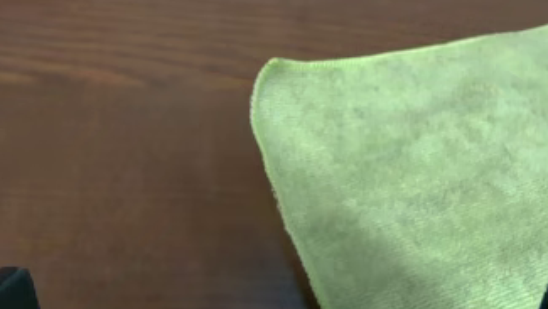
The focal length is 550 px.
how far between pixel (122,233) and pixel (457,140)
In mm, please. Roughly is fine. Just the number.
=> 185
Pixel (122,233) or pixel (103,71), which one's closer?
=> pixel (122,233)
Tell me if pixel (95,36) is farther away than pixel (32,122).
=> yes
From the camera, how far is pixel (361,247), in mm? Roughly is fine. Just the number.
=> 258
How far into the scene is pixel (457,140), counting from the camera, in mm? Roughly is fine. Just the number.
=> 306
